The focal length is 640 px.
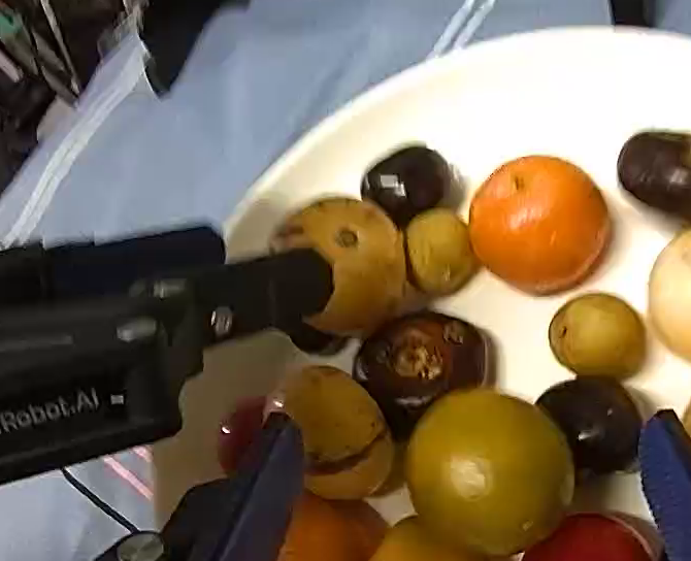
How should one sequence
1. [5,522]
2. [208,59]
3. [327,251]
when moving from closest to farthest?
[327,251]
[5,522]
[208,59]

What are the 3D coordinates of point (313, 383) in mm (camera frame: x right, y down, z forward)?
(-10, 29, 180)

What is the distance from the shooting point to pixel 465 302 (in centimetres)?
21.6

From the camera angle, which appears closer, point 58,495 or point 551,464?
point 551,464

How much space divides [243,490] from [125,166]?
1.162ft

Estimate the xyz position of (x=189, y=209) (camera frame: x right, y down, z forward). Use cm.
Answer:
(-8.6, -3.7, 33.8)

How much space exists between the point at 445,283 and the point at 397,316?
0.02 m

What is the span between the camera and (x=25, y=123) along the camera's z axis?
2.51 metres

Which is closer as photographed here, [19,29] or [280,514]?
[280,514]

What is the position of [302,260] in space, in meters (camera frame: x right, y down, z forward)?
(-0.011, -0.005, 0.163)

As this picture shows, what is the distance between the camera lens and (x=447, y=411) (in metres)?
0.14

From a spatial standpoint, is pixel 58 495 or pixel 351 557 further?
pixel 58 495

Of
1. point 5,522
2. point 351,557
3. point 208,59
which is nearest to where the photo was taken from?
point 351,557

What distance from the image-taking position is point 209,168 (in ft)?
1.14

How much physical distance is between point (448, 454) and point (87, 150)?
1.345 ft

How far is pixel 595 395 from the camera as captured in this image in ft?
0.50

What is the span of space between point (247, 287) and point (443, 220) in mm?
86

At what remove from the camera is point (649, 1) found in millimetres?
240

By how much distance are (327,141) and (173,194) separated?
0.13 meters

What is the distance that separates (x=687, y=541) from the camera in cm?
8.2

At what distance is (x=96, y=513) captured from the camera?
0.874ft

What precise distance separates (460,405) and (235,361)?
4.86 inches

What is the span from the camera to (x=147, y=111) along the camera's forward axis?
17.06 inches
